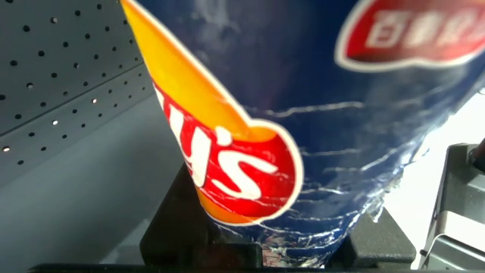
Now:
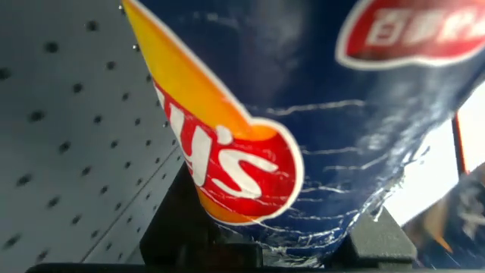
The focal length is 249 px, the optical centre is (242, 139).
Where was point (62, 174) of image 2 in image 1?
[74, 30]
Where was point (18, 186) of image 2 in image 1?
[51, 22]
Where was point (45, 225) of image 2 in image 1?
[59, 56]
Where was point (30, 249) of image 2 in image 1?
[50, 66]
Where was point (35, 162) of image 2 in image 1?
[62, 14]
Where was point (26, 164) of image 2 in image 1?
[57, 12]
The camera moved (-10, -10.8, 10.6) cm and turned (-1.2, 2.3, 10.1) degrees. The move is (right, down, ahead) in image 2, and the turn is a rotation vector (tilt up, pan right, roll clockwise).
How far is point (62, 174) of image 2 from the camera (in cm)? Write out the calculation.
Match in image 1: (74, 30)
Lens distortion: small
Without the rotation = (74, 30) rotated by (1.2, -2.3, -10.1) degrees = (40, 54)
Parallax in y = 54 - 174 = -120 px
Pixels from centre = 54 - 139 = -85 px
Depth = (focal length * move down - pixels from centre * move ahead) / parallax = (249 * (-10.8) - (-85) * 10.6) / (-120) = (-2689.2 - (-901)) / (-120) = -1788.2 / (-120) = 14.9 cm
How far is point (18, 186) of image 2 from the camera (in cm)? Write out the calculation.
Match in image 1: (51, 22)
Lens distortion: small
Without the rotation = (51, 22) rotated by (1.2, -2.3, -10.1) degrees = (14, 49)
Parallax in y = 49 - 186 = -137 px
Pixels from centre = 49 - 139 = -90 px
Depth = (focal length * move down - pixels from centre * move ahead) / parallax = (249 * (-10.8) - (-90) * 10.6) / (-137) = (-2689.2 - (-954)) / (-137) = -1735.2 / (-137) = 12.7 cm
